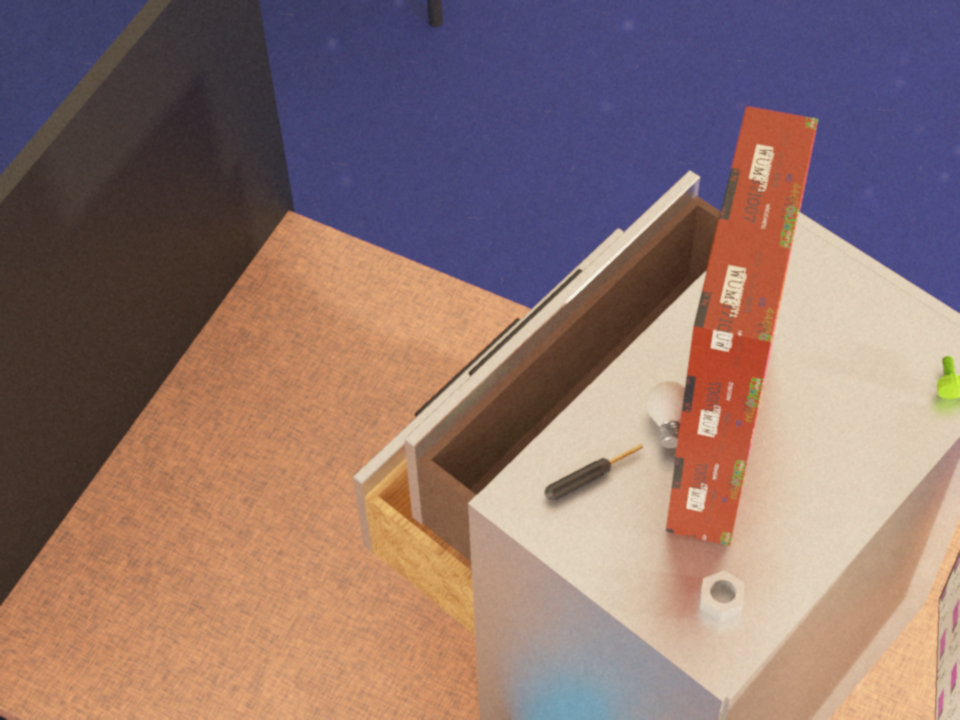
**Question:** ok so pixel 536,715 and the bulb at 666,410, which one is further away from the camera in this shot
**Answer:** I'd go with pixel 536,715.

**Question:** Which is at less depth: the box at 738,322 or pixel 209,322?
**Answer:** The box at 738,322 is closest.

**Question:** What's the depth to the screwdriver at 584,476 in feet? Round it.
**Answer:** The camera is 5 ft from the screwdriver at 584,476.

